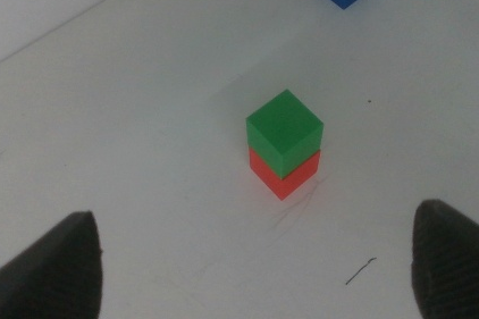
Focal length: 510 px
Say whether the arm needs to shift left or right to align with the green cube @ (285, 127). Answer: right
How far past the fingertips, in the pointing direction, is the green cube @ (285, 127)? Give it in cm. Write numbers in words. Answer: thirty centimetres
